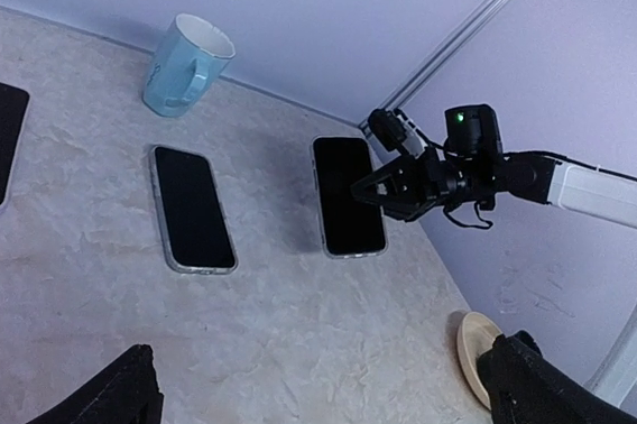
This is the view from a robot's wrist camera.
- gripper-frame up/down to the mug @ 194,53: 1 in up
- TCP advance needed to reach the phone case @ 172,260: 8 in
- left/right shift for the phone case @ 172,260: 5 in to the left
- fingers to the mug @ 194,53 forward along the approach axis: 14 in
- the mug @ 194,53 side-to-side offset relative to the gripper: 5 in to the left
